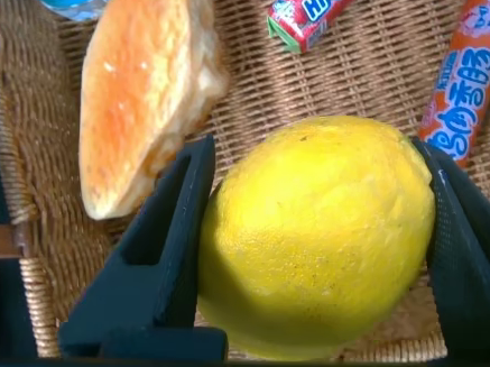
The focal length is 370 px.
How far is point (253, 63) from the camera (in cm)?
22.9
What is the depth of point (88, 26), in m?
0.23
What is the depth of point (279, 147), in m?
0.10
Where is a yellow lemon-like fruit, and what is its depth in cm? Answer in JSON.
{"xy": [317, 227], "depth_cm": 9.0}
